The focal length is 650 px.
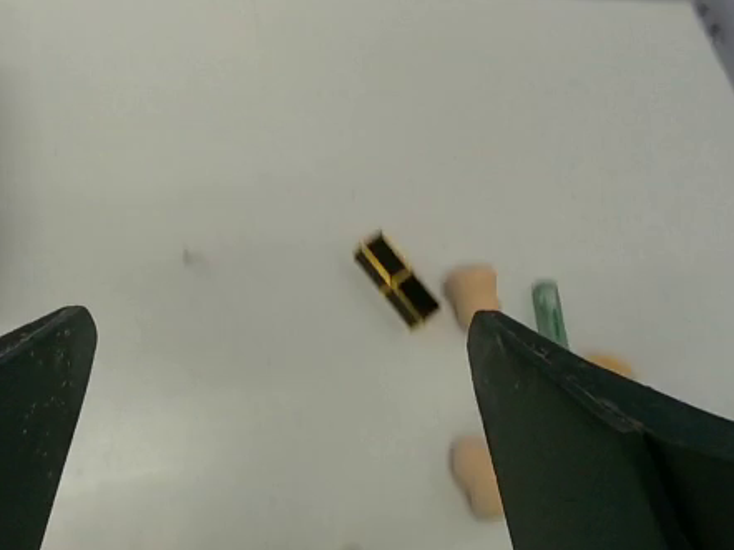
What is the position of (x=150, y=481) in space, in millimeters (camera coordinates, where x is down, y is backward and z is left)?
(127, -394, 134)

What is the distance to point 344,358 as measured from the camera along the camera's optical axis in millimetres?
467

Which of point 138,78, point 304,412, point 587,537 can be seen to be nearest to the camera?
point 587,537

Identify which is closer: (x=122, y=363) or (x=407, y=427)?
(x=122, y=363)

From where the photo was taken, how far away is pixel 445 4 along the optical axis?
24.74 inches

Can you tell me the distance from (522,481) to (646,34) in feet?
2.36

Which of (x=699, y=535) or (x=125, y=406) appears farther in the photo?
(x=125, y=406)

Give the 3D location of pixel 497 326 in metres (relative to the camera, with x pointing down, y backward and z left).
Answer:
(0.010, -0.134, -0.026)

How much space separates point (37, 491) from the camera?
115 millimetres

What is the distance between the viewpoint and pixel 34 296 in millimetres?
405

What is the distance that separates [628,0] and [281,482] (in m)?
0.63

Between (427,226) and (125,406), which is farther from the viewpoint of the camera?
(427,226)

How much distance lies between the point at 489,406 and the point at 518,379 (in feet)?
0.07

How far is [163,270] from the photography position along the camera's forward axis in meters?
0.44

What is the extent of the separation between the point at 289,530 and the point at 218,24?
39.8 centimetres

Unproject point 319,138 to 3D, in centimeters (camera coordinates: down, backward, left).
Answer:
(-11.1, -52.5, 3.9)

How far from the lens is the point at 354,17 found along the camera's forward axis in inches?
22.96

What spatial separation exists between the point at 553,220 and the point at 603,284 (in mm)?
68

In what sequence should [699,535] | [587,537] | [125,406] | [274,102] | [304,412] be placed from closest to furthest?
[699,535]
[587,537]
[125,406]
[304,412]
[274,102]

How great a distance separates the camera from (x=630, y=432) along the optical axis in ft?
0.27

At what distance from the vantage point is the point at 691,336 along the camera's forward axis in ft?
1.92

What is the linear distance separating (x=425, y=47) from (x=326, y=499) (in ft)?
1.32

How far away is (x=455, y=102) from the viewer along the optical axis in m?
0.59
